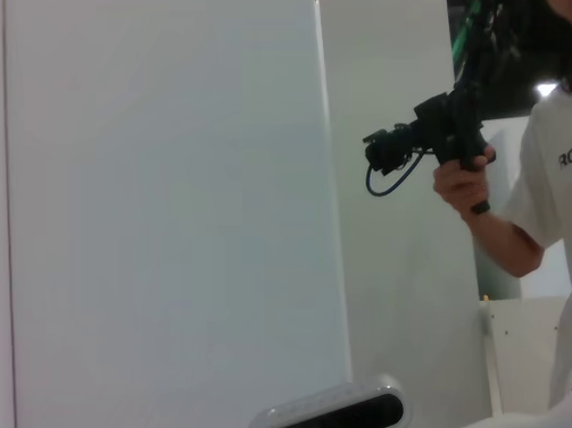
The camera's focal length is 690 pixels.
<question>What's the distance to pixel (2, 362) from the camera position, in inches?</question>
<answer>30.1</answer>
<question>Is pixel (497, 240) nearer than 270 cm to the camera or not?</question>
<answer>yep</answer>
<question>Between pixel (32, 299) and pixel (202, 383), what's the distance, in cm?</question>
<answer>21.3</answer>
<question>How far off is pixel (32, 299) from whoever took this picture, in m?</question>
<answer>0.789</answer>
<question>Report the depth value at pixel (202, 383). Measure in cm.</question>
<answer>77.1</answer>
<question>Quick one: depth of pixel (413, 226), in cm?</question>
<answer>178.8</answer>
